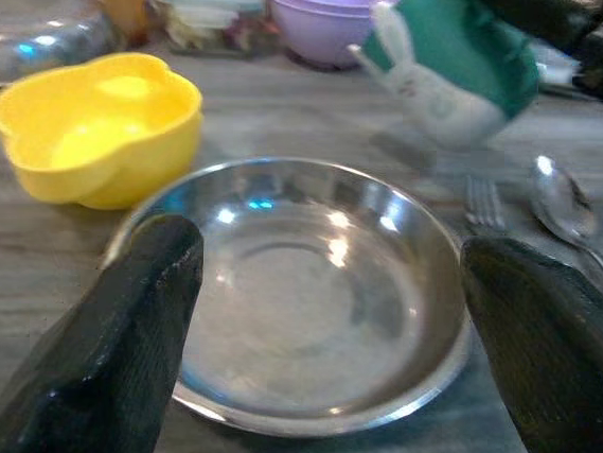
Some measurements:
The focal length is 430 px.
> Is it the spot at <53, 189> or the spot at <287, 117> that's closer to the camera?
The spot at <53, 189> is closer to the camera.
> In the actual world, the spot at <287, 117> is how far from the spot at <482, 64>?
That's roughly 171mm.
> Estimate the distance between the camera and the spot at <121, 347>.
The depth is 60mm.
